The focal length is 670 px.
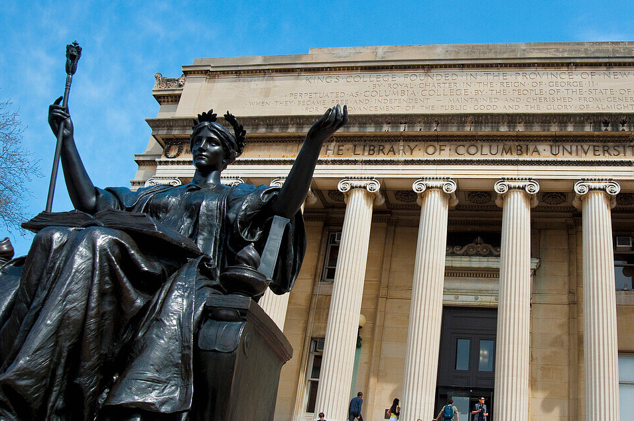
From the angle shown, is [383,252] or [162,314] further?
[383,252]

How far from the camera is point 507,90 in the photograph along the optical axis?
22.9 metres

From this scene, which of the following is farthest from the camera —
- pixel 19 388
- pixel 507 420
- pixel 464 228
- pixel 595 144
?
pixel 464 228

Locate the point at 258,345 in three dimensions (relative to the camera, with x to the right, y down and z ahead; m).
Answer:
(-0.31, 0.72, 3.56)

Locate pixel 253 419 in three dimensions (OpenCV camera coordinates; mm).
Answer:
(-343, 1131, 3626)

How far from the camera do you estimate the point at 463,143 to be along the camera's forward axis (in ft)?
71.3

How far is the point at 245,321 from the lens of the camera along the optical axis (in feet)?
10.6

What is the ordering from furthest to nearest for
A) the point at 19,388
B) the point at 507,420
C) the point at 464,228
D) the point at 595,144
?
the point at 464,228 → the point at 595,144 → the point at 507,420 → the point at 19,388

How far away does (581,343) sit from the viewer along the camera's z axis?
852 inches

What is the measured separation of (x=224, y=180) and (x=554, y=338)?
477 inches

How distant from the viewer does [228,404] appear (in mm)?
3081

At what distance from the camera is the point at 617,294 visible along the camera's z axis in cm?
2226

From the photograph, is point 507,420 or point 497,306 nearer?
point 507,420

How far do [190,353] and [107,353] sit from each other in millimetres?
381

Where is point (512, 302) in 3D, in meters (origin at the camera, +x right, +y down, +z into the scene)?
(5.51, 2.59, 18.94)

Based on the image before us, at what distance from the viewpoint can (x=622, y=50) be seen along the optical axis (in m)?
23.1

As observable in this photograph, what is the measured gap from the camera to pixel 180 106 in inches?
1008

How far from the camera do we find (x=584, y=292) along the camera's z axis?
19164 mm

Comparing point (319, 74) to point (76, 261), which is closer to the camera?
point (76, 261)

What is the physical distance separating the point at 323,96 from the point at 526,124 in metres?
7.30

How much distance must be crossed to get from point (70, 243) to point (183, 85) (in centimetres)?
2459

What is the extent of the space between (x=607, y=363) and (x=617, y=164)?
606cm

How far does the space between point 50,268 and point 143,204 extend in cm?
113
